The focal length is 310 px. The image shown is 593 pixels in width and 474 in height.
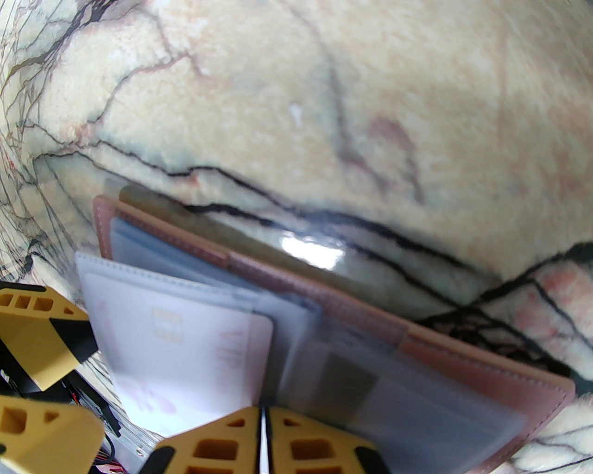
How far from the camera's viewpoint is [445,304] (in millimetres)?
56

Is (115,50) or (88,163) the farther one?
(88,163)

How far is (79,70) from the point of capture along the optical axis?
0.289 ft

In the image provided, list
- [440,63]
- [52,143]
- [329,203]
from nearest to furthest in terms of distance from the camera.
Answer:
[440,63]
[329,203]
[52,143]

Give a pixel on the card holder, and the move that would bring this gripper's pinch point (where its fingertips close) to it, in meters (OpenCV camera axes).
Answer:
(319, 296), offset (0.009, -0.037, -0.025)

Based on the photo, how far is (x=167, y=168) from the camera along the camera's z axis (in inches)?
3.19

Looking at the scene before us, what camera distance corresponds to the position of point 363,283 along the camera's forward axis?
0.210 ft

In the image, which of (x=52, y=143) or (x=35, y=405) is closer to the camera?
(x=35, y=405)

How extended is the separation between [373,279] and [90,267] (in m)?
0.070

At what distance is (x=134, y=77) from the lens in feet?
0.248

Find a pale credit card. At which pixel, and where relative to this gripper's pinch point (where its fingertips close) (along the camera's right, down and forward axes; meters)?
(185,343), offset (-0.024, -0.021, -0.013)

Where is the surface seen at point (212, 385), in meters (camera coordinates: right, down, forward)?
(-0.016, 0.043, 0.083)

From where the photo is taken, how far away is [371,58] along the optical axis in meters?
0.047

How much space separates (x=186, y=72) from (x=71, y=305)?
4.32 inches

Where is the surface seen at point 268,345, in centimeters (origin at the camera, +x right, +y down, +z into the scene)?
(0.0, 2.5, 7.1)

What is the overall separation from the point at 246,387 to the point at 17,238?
25.3 centimetres

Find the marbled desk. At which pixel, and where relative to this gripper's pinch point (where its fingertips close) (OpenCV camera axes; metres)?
(324, 92), offset (0.009, -0.077, -0.036)

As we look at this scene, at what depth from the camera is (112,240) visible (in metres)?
0.091

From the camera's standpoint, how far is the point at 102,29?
0.249ft

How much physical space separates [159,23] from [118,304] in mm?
79
